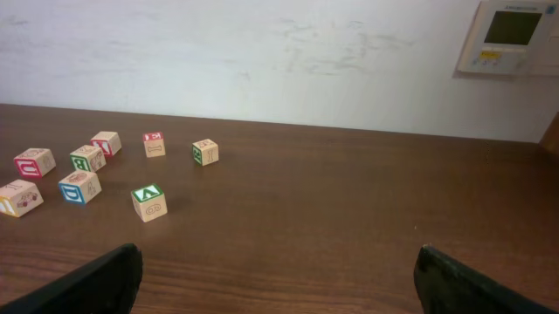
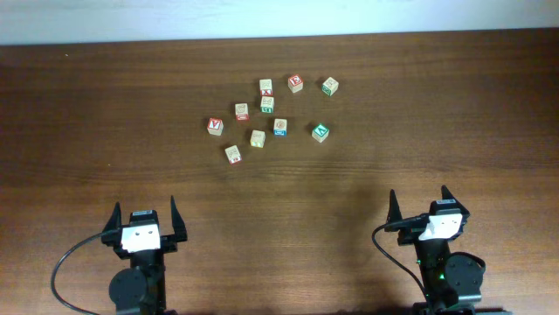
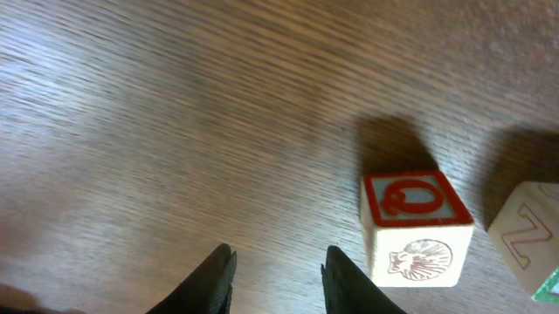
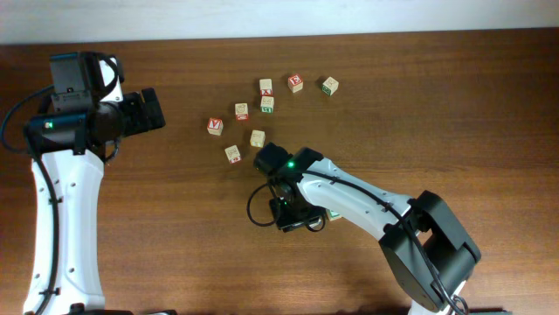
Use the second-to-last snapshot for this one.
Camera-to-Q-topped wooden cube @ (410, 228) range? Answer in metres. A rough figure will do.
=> About 0.09 metres.
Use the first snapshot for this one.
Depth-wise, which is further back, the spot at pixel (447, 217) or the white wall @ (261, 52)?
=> The white wall @ (261, 52), I'd say.
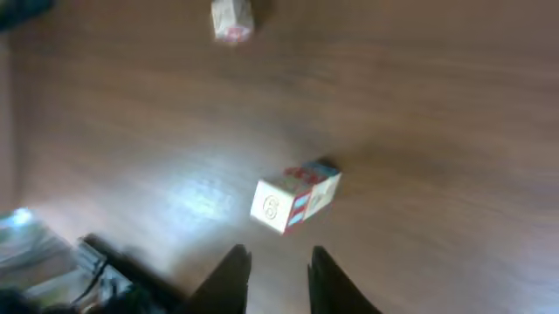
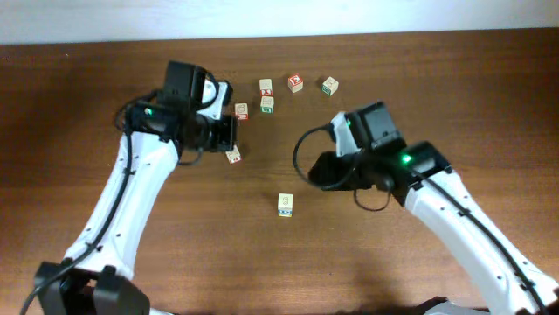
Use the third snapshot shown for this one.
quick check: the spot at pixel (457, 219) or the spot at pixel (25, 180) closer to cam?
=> Closer: the spot at pixel (457, 219)
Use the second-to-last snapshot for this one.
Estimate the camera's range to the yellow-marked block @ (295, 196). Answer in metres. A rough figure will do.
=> Estimated at 0.19 metres.
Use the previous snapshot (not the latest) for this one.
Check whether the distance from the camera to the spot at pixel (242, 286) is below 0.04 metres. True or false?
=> false
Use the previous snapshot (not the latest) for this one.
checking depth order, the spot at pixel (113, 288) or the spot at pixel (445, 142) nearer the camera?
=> I'd say the spot at pixel (445, 142).
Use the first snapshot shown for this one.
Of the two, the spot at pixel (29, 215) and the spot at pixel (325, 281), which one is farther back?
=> The spot at pixel (29, 215), by depth.
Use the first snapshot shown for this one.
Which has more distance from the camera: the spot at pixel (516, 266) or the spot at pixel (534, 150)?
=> The spot at pixel (534, 150) is further away.
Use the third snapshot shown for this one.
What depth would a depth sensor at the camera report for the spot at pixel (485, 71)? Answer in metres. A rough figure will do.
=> Maybe 0.09 metres.
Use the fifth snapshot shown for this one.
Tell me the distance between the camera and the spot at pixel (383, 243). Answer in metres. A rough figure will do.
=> Approximately 0.25 metres.
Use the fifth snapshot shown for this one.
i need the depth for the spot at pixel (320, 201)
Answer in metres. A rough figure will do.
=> Around 0.24 metres.
